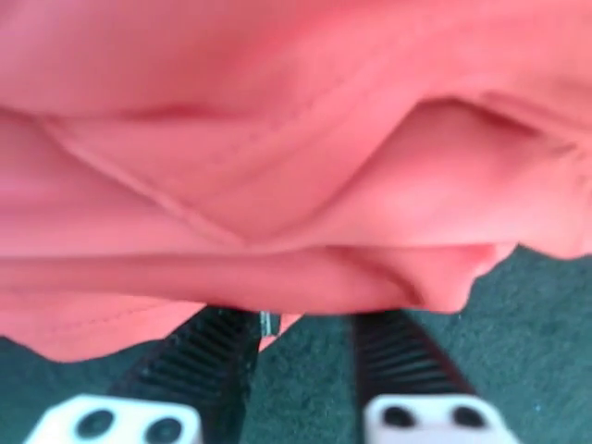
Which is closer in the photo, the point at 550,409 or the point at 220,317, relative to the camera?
the point at 220,317

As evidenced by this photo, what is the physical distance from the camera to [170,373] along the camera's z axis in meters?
0.088

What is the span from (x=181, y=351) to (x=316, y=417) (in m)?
0.082

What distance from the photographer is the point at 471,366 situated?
0.144 metres

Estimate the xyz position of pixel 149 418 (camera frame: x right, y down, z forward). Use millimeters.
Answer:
(-27, 34, 73)

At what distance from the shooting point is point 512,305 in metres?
0.132

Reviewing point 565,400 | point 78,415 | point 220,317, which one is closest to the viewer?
point 78,415

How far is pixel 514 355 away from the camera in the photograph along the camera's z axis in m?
0.142

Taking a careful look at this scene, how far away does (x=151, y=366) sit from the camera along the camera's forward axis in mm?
88

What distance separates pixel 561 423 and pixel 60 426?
16.8 cm

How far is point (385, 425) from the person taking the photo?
0.074m

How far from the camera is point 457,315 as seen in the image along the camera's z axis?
0.134 m

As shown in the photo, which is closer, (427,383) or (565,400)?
(427,383)

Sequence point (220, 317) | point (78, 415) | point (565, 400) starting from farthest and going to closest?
point (565, 400) → point (220, 317) → point (78, 415)

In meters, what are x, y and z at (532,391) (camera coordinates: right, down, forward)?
(0.081, 0.061, 0.150)

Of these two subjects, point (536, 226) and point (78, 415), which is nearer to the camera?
point (78, 415)

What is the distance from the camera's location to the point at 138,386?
83 mm

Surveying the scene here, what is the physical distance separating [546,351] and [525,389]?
1.8 centimetres

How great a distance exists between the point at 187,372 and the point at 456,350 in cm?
9.2

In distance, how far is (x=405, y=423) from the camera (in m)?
0.075

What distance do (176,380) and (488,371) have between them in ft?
0.358

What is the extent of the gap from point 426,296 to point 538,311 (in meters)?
0.045

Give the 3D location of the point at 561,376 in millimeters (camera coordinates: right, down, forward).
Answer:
(89, 54, 146)
